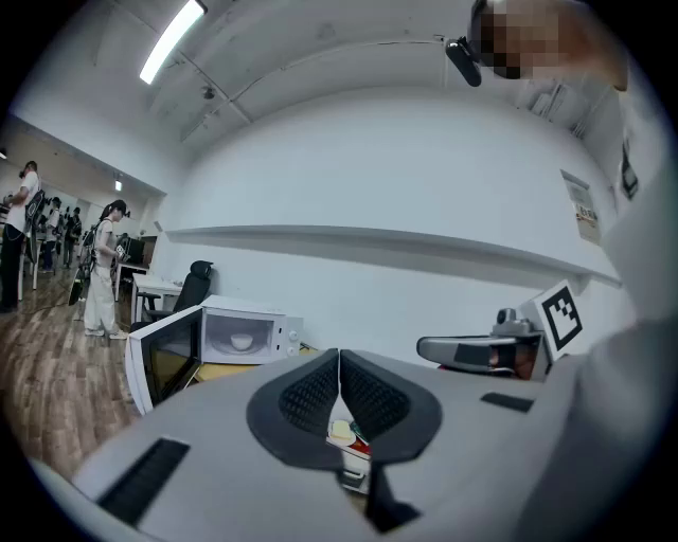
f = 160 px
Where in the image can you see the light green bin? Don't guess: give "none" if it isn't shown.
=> none
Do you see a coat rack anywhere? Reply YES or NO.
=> NO
